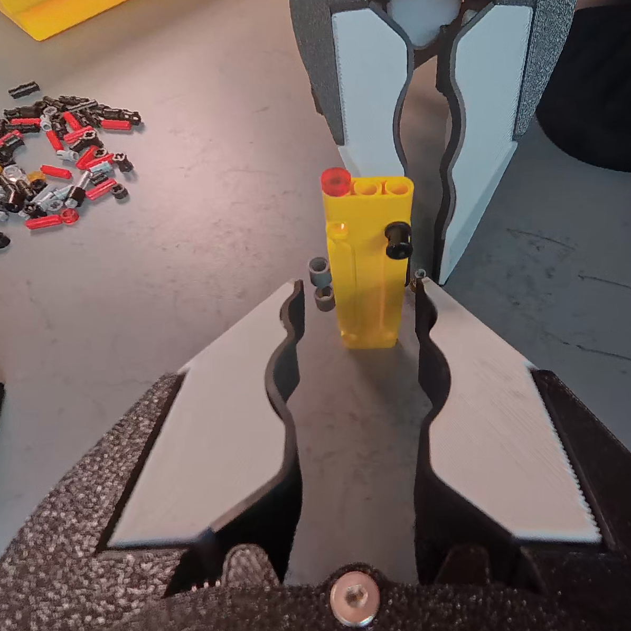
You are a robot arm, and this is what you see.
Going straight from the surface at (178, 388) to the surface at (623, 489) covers 86 mm.
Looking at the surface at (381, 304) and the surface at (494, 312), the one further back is the surface at (494, 312).
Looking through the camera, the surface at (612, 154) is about 206 mm away.
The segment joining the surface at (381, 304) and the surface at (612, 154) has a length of 166 mm.
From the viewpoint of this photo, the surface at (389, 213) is 110 mm away.
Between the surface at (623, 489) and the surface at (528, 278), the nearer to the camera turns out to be the surface at (623, 489).
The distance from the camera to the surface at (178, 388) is 94 mm.
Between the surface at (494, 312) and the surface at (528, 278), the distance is 26 mm.
